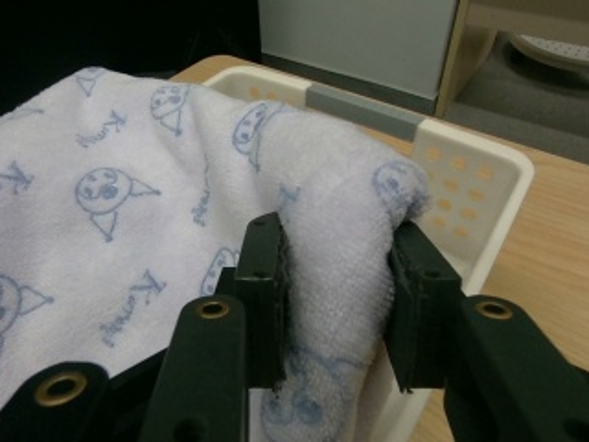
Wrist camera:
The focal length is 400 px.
**For this image, determine the depth of the point at column 179, row 181. Answer in cm.**
13.4

**Estimate depth: the point at column 194, row 277. Answer in cm.**
11.1

**Give me the depth of the point at column 13, row 348. Answer in cm.**
10.8

**Let me know the depth of the point at column 335, row 192. Answer in cm.**
8.9

**For this image, determine the depth of the point at column 431, row 137. Answer in cm.**
22.3

**Has the point at column 89, row 127 got more than 30 centimeters of space between it and the camera?**
No

**Along the viewing direction, how far away is the point at column 582, row 260, in cm?**
25.6

